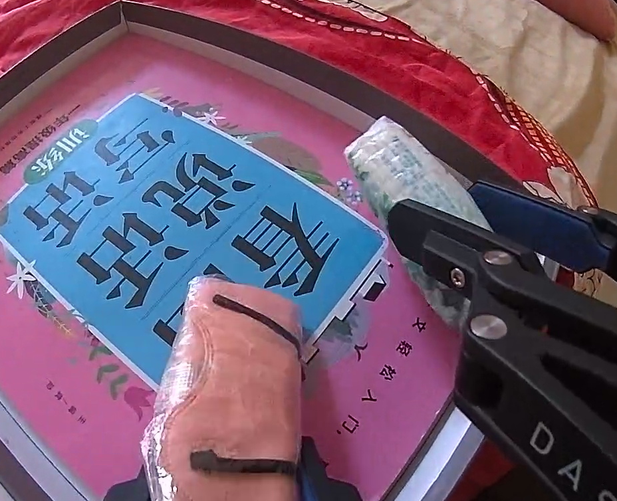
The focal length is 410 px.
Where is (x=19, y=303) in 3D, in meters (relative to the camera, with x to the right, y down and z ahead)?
(-0.127, 0.018, 0.148)

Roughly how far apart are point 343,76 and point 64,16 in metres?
0.24

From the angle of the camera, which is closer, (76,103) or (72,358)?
(72,358)

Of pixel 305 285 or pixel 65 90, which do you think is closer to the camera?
pixel 305 285

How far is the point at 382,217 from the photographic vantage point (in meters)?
0.15

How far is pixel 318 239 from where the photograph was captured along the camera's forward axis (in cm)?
17.8

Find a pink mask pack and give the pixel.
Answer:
(233, 404)

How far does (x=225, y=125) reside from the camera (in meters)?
0.21

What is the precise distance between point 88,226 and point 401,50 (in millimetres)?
223

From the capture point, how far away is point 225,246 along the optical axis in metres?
0.17

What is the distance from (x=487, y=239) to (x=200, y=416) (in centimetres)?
8.4

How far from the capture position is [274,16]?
262 millimetres

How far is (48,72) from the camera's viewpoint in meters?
0.21

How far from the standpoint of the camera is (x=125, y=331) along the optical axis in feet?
0.49

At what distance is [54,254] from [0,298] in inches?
1.34

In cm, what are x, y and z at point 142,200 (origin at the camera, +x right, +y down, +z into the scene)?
(-7.5, -2.6, 17.8)

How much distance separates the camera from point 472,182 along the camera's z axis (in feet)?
0.62

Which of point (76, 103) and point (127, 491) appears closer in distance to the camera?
point (127, 491)
